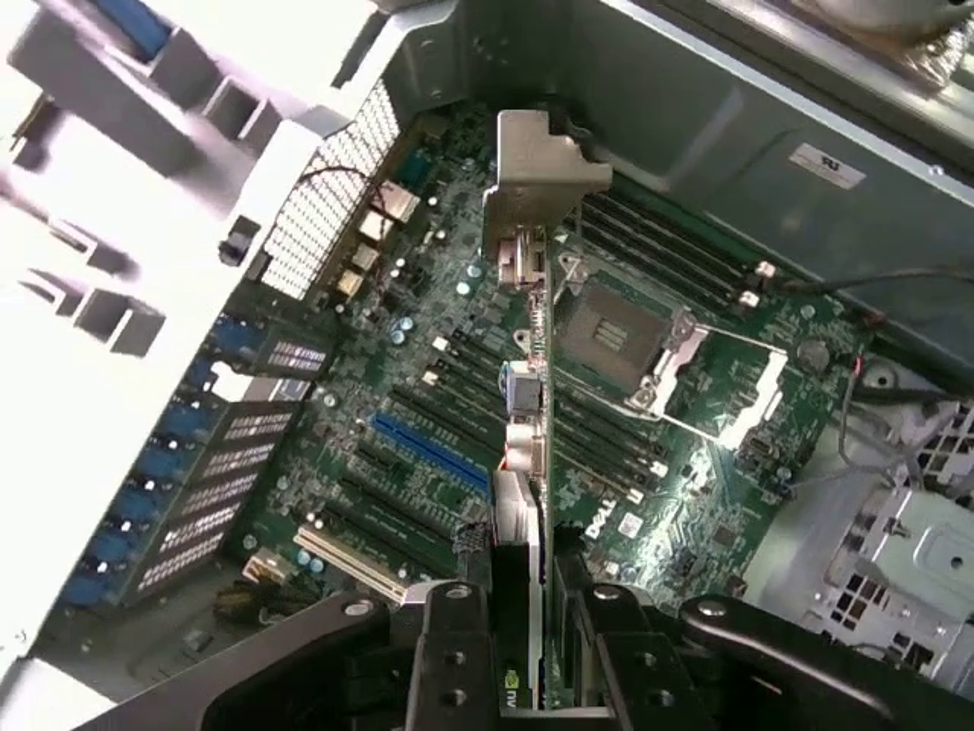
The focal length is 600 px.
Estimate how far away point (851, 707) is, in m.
0.078
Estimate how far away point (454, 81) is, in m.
0.305
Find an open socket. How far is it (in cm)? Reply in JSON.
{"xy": [624, 328], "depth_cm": 36.6}
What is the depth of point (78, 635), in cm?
24.4
